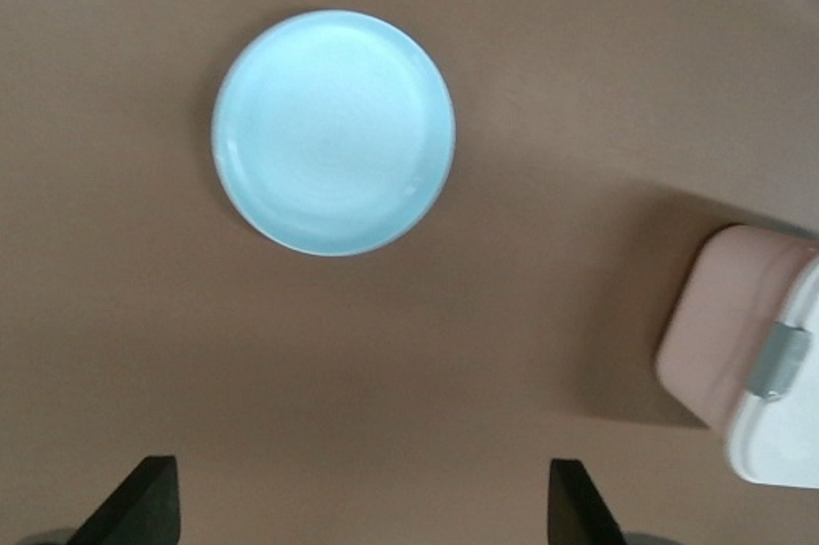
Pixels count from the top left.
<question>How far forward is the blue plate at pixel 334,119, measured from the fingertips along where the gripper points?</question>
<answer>0.338 metres ahead.</answer>
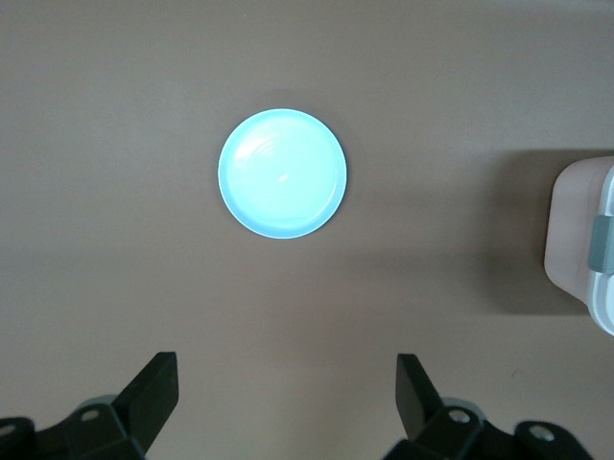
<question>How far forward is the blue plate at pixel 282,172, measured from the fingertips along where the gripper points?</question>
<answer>0.396 metres ahead.</answer>
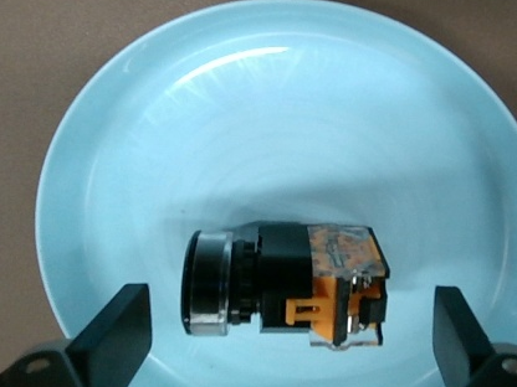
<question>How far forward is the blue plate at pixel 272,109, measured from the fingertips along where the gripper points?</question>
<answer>0.015 metres ahead.</answer>
